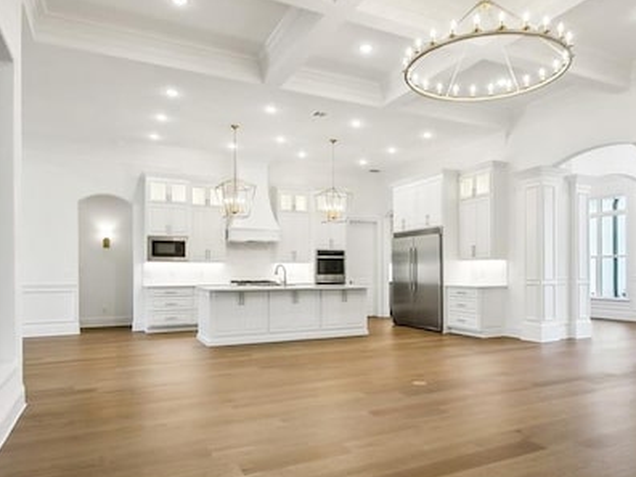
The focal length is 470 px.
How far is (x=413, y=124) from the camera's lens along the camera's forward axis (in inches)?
302

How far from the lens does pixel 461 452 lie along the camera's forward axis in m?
2.55

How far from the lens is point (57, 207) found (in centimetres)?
889

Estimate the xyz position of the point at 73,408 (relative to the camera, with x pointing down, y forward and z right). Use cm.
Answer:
(132, 378, -185)

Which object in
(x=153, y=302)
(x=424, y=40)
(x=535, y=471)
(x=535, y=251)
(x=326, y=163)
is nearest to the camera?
(x=535, y=471)

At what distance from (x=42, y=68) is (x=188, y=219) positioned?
12.3 feet

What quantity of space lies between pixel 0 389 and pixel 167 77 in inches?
165

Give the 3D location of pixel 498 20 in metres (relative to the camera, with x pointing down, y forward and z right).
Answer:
(-2.15, 4.63, 1.80)

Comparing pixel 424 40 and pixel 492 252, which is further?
pixel 492 252

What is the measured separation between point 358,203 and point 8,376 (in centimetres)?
874

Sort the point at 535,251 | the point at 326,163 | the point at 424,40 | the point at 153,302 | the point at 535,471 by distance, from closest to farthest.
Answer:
the point at 535,471 < the point at 424,40 < the point at 535,251 < the point at 153,302 < the point at 326,163

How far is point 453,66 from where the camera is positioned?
558 cm

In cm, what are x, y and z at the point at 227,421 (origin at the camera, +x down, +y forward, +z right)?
(130, 332, -62)

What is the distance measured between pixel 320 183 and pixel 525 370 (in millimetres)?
7053

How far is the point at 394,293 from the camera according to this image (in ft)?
31.3

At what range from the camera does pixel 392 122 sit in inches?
298

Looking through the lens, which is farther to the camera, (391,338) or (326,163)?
(326,163)

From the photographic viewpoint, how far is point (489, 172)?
7.70 m

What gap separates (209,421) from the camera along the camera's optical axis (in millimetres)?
3340

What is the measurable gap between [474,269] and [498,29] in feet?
18.6

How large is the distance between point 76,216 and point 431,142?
257 inches

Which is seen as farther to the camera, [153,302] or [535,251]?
[153,302]

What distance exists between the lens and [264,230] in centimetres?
975
